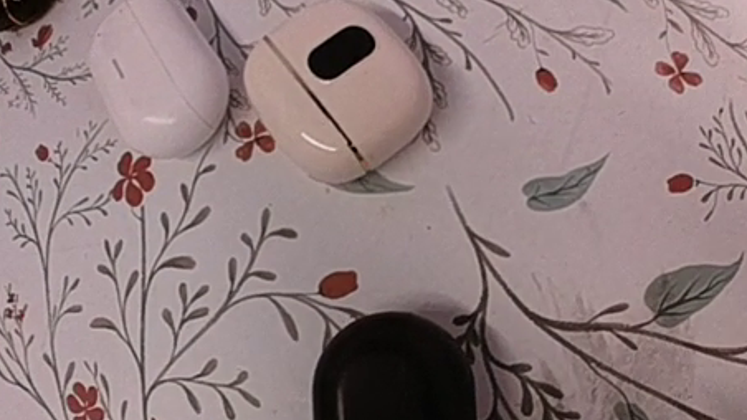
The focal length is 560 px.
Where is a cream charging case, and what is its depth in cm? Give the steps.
Position in the image: (339, 93)
Edge pixels: (275, 136), (402, 41)
Apparent size = √((402 − 275)² + (136 − 41)²) = 159 px
Actual size ≈ 4.3 cm
Distance from the camera = focal length × actual size / apparent size = 560 × 4.3 / 159 = 15.1 cm
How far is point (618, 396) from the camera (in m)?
0.136
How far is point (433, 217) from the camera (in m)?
0.155
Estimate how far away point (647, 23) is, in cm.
16.0
